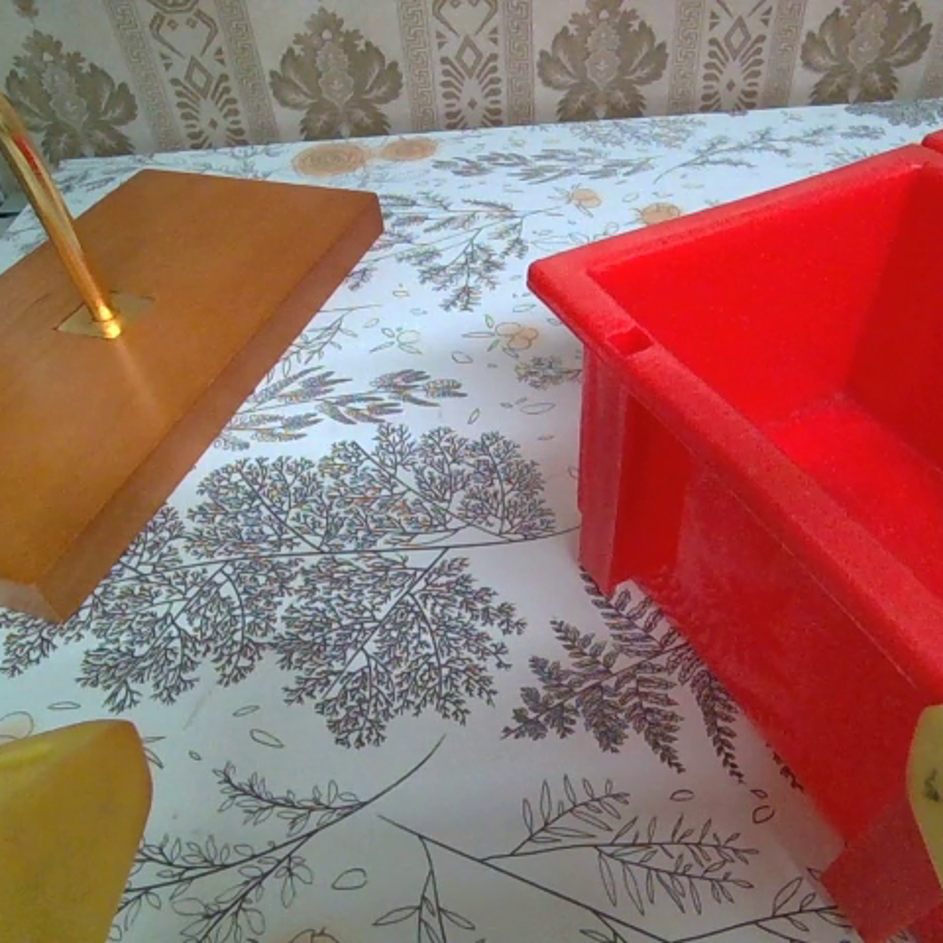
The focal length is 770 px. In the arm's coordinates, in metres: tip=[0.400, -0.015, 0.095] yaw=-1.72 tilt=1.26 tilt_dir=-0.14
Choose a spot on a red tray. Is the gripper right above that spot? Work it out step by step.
Red tray: at (855, 441)
Spot straight below the gripper: (544, 940)
Error right in the picture ≈ 0.101 m
Error up in the picture ≈ 0.131 m
Picture right, in the arm's axes = (cos(yaw), sin(yaw)) = (cos(-1.72), sin(-1.72)) = (-0.149, -0.989)
Picture up, in the arm's axes = (-sin(yaw), cos(yaw)) = (0.989, -0.149)
Move = error right * picture right + error up * picture up = 0.101 * (-0.149, -0.989) + 0.131 * (0.989, -0.149) = (0.115, -0.119) m
Goal = tip + move = (0.400, -0.015) + (0.115, -0.119) = (0.515, -0.134) m
Length of the move = sqrt(0.115^2 + (-0.119)^2) = 0.165 m
Lined up (within 0.02 m)? 0.165 >= 0.02, so no
